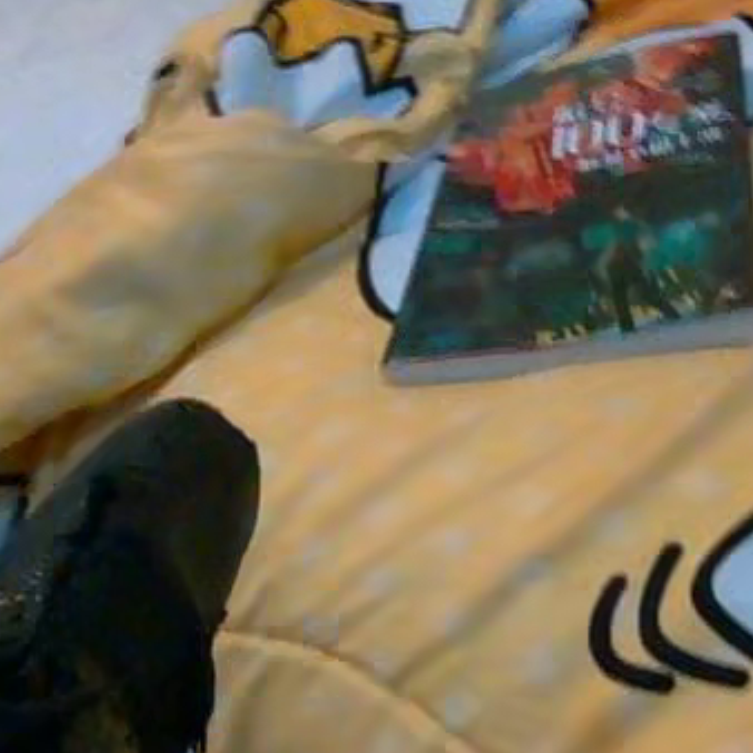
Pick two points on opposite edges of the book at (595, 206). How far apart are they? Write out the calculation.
Actual size: about 13.7 cm
Endpoints: (428, 226), (751, 189)
Size in pixels = sqrt((751 - 428)^2 + (226 - 189)^2) = 325 px
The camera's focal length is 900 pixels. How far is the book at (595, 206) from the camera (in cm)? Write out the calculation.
Depth = focal length * actual size / size in pixels = 900 * 13.7 / 325 = 37.9 cm
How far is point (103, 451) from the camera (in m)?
0.084
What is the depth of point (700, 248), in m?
0.325
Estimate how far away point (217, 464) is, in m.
0.095
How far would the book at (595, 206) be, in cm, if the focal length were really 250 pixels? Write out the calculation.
Depth = focal length * actual size / size in pixels = 250 * 13.7 / 325 = 10.5 cm
